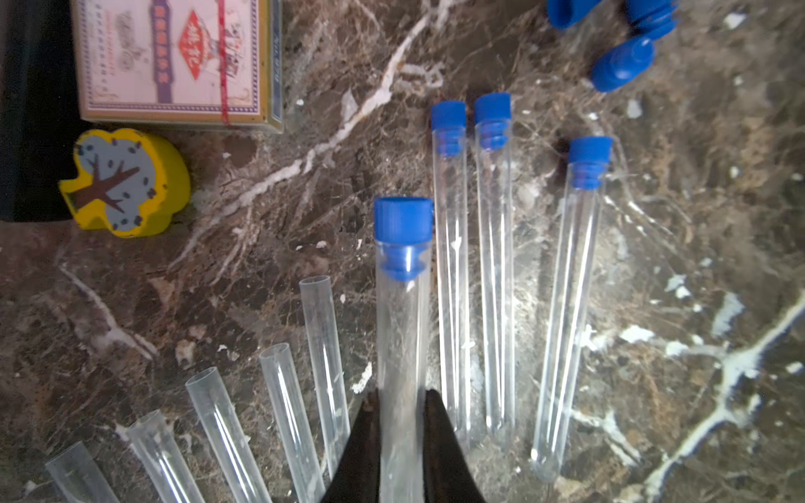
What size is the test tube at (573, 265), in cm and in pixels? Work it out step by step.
Physical size ~ 16.8 cm
Edges: (542, 479), (592, 136)
Size in pixels = sqrt((592 - 542)**2 + (479 - 136)**2) = 347 px
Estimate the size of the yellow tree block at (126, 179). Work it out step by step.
Physical size ~ 4.9 cm
Edges: (114, 234), (137, 131)
Size in pixels = sqrt((137 - 114)**2 + (234 - 131)**2) = 106 px
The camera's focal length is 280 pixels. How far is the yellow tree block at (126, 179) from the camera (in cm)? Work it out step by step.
Distance = focal length * physical size / size in pixels = 280 * 4.9 / 106 = 12.9 cm
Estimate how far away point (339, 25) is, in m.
0.134
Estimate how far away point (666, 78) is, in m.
0.128
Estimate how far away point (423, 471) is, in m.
0.074
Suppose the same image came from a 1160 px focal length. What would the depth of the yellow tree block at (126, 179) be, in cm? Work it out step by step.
Distance = focal length * physical size / size in pixels = 1160 * 4.9 / 106 = 53.6 cm
